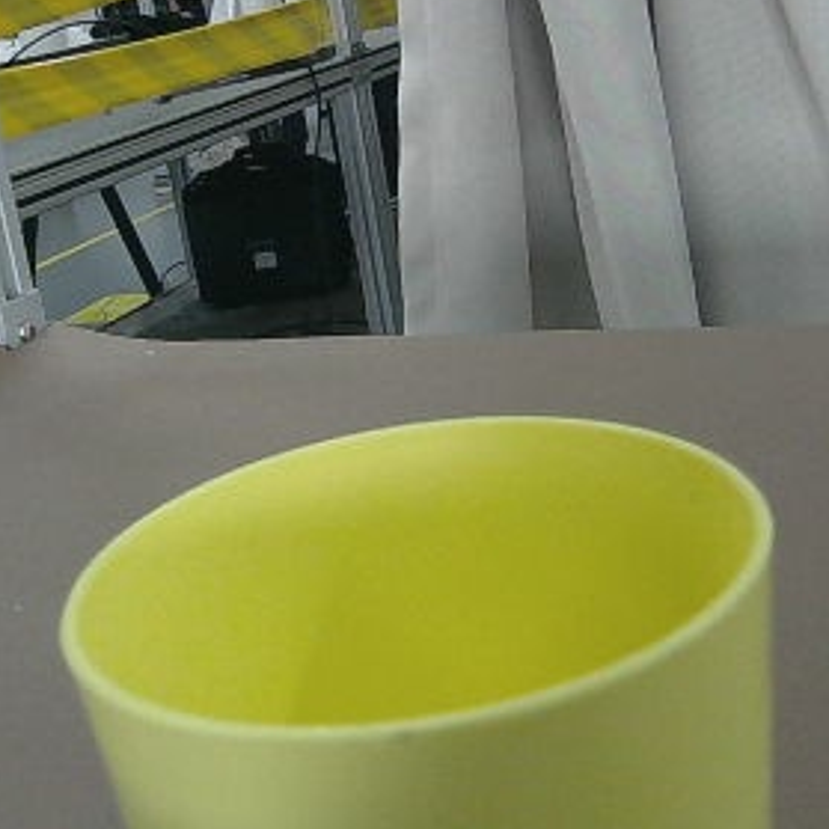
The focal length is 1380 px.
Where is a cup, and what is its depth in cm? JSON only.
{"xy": [432, 673], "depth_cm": 18.6}
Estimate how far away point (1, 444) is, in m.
0.488
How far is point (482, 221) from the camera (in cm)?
105.9
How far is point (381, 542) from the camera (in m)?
0.186
